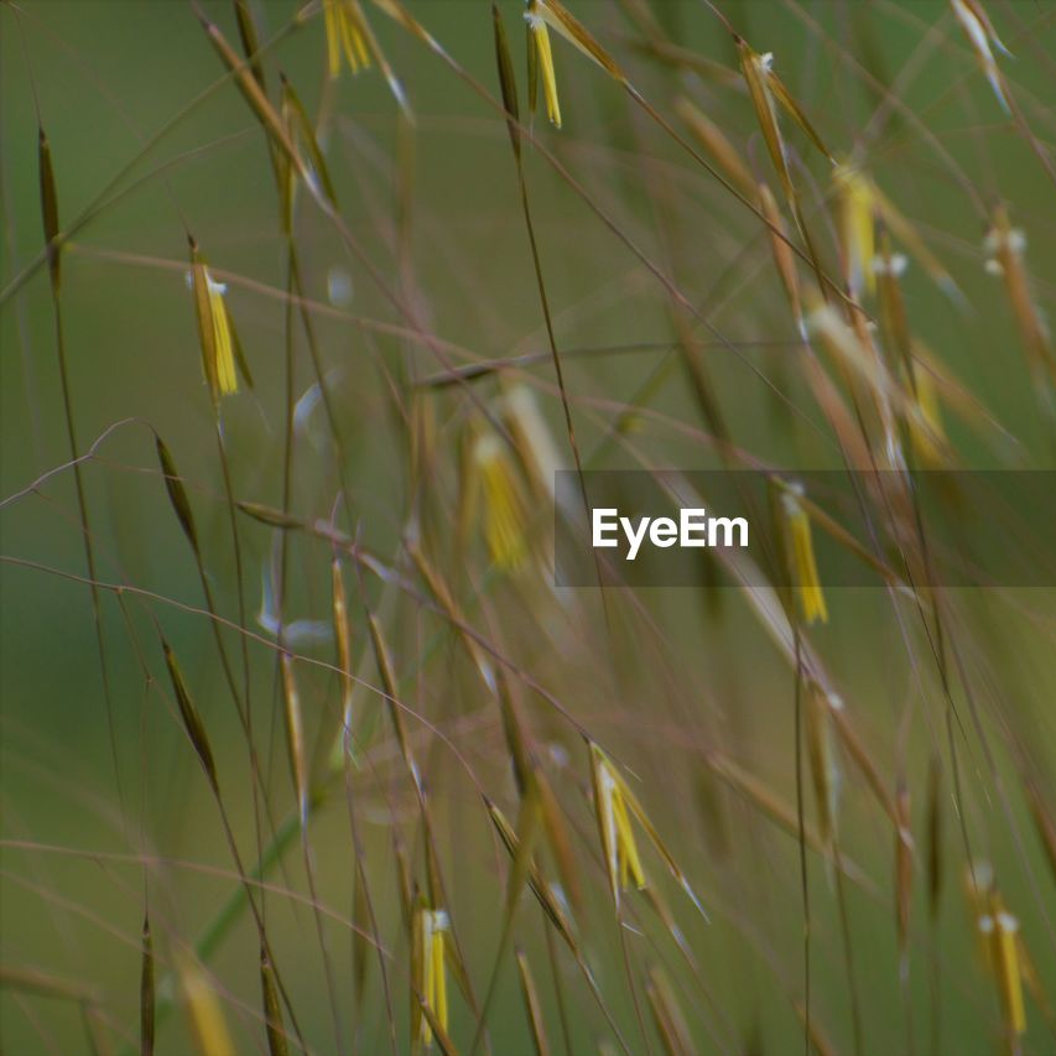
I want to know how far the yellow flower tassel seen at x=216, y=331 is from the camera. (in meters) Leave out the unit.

0.335

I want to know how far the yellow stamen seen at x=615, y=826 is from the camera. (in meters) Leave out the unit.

0.330

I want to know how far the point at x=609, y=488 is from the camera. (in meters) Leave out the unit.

0.401

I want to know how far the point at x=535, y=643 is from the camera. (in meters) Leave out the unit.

0.390

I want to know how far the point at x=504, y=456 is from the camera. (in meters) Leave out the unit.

0.356

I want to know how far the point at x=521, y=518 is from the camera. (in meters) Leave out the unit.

0.357

